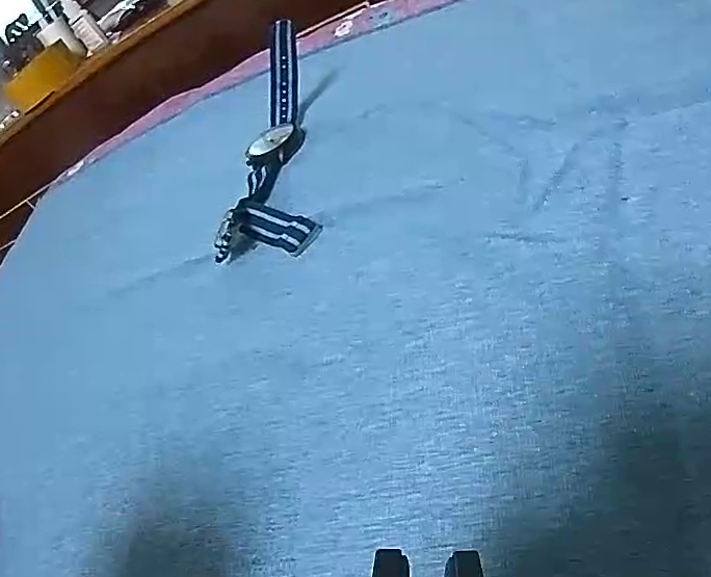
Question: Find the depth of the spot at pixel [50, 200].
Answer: Approx. 0.684 metres

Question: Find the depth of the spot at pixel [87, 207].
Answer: Approx. 0.579 metres

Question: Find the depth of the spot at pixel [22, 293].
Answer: Approx. 0.532 metres

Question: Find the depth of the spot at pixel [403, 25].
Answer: Approx. 0.524 metres

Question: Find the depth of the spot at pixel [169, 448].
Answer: Approx. 0.283 metres

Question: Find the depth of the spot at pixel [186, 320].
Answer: Approx. 0.350 metres

